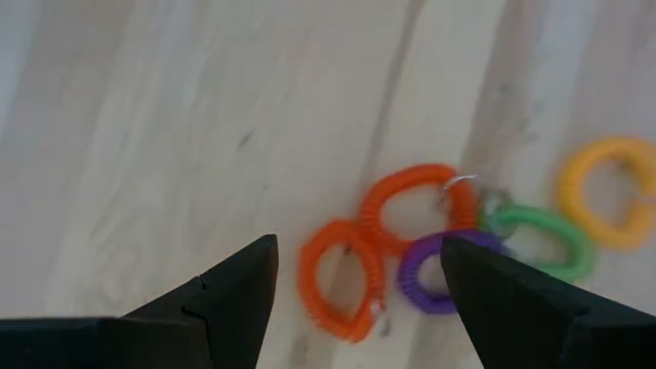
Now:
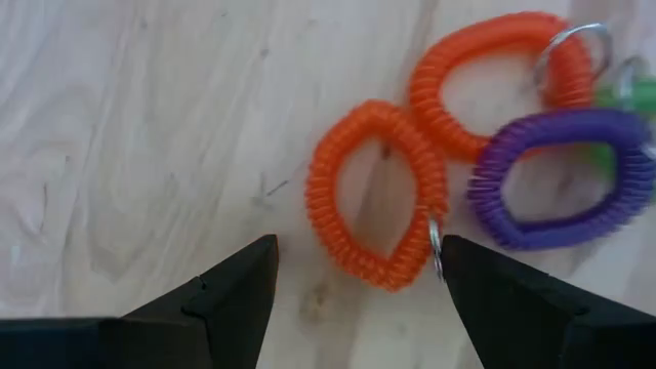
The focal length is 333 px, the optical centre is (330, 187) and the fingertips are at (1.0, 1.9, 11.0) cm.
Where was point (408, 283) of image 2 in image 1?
[363, 338]
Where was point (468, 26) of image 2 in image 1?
[396, 171]
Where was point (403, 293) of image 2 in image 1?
[360, 346]
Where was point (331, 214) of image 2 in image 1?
[312, 292]
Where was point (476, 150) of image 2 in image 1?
[402, 252]
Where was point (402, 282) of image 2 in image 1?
[359, 337]
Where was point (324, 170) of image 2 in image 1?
[307, 263]
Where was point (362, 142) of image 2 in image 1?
[331, 246]
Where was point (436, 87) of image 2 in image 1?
[376, 212]
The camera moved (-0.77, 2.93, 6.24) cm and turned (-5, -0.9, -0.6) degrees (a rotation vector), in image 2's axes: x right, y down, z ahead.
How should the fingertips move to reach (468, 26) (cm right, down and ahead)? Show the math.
In image 1: (396, 171)
Lens distortion: small
Without the rotation = (396, 171) rotated by (5, 0.9, 0.6) degrees = (402, 142)
Parallax in y = 142 - 26 = 116 px
Pixels from centre = 142 - 187 = -45 px
Depth = (focal length × move down - pixels from centre × move ahead) / parallax = (333 × 2.93 - (-45) × 6.24) / 116 = (975.69 - (-280.8)) / 116 = 1256.49 / 116 = 10.8 cm
Right of the camera ≈ 4.6 cm
Down from the camera ≈ -5.4 cm
Offset = (right, down, depth) - fingertips = (4.6, -5.4, 10.8) - (1.0, 1.9, 11.0) = (3.6, -7.3, -0.2) cm
Between the fingers? no
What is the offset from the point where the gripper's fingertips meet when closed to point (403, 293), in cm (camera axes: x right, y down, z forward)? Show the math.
In image 1: (360, 346)
Lens distortion: small
Without the rotation = (360, 346) rotated by (5, 0.9, 0.6) degrees = (363, 312)
Parallax in x = 363 - 403 = -40 px
Pixels from centre = 363 - 330 = 33 px
Depth = (focal length × move right - pixels from centre × move ahead) / parallax = (333 × (-0.77) - 33 × 6.24) / (-40) = (-256.41 - 205.92) / (-40) = -462.33 / (-40) = 11.6 cm
Right of the camera = (x - centre x) × depth / focal length = (403 - 330) × 11.6 / 333 = 2.5 cm
Down from the camera = (y - centre y) × depth / focal length = (293 - 187) × 11.6 / 333 = 3.7 cm
Offset = (right, down, depth) - fingertips = (2.5, 3.7, 11.6) - (1.0, 1.9, 11.0) = (1.5, 1.8, 0.6) cm
Between the fingers? no
